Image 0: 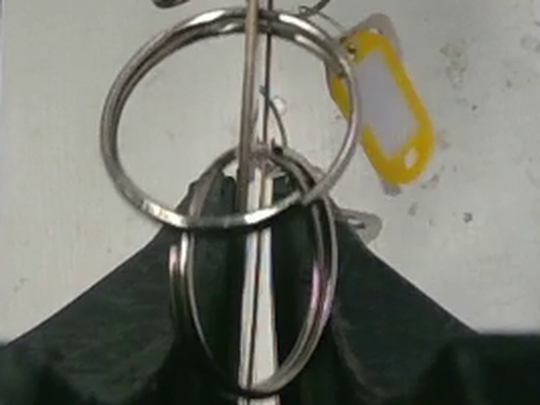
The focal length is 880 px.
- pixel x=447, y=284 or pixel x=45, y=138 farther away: pixel x=45, y=138
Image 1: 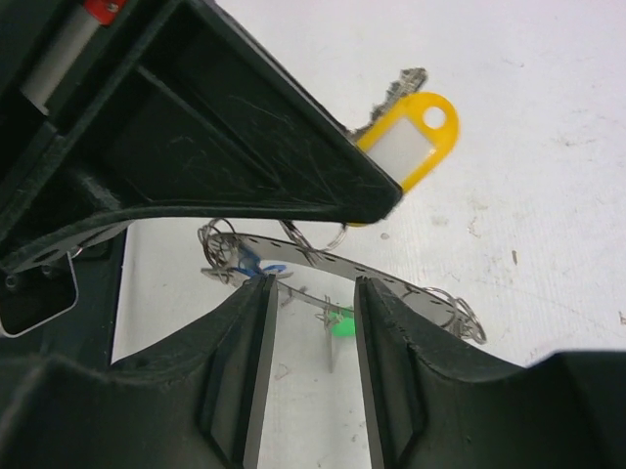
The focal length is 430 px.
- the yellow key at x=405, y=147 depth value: 12.5 centimetres
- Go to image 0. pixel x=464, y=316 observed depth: 34.9 centimetres
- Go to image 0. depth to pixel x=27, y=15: 43.9 centimetres
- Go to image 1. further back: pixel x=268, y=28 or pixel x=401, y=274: pixel x=268, y=28
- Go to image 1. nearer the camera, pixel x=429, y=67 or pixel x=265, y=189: pixel x=265, y=189
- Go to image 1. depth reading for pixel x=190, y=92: 12.0 centimetres
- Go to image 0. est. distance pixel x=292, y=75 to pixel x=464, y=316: 12.5 centimetres
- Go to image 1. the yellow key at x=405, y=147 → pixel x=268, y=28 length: 40.8 centimetres
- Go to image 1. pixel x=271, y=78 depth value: 11.3 centimetres
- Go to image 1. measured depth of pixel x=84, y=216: 12.8 centimetres
